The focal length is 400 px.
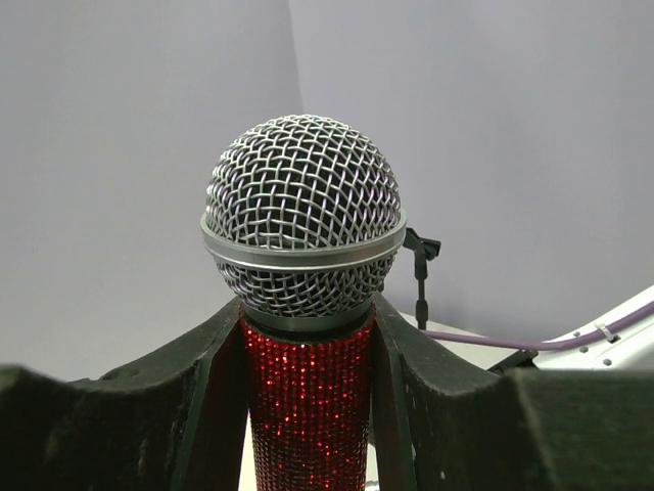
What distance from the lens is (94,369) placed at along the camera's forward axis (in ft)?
1.985

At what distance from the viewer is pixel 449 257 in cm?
87.5

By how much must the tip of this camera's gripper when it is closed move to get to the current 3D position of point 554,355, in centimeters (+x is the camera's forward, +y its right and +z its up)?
(17.2, 18.9, -6.6)

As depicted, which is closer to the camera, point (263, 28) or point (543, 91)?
point (543, 91)

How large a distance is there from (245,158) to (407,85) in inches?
29.49

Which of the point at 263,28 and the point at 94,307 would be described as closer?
the point at 94,307

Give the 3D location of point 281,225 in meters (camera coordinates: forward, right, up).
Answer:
(0.083, -0.010, 0.005)

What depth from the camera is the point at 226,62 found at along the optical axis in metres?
0.712

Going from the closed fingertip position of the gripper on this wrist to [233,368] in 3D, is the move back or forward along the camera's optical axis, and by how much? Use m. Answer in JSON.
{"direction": "back", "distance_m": 0.043}

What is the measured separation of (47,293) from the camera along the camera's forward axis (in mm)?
533

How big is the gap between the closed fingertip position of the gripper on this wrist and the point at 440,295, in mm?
831

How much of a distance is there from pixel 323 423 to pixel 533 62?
705 mm

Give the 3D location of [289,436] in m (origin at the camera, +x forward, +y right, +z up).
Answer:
(0.112, -0.011, -0.052)

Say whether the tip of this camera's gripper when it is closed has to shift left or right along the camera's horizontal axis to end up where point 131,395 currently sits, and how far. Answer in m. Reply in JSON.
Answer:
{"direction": "left", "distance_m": 0.020}

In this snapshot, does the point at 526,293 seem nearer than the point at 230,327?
No

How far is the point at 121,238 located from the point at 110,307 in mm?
107

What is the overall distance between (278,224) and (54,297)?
590 millimetres

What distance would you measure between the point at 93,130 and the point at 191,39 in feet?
0.748

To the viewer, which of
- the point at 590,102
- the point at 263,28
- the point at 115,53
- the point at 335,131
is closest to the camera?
the point at 335,131

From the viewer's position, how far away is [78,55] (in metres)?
0.517

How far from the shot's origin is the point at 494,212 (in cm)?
77.5

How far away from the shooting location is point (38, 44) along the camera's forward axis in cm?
48.0

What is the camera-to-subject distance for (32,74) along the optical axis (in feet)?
1.573

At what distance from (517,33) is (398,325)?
2.272ft

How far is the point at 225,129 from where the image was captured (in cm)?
73.5

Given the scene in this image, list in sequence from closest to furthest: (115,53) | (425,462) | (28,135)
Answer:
(425,462) → (28,135) → (115,53)

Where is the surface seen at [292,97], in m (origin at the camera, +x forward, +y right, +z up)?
(0.872, -0.081, 0.334)
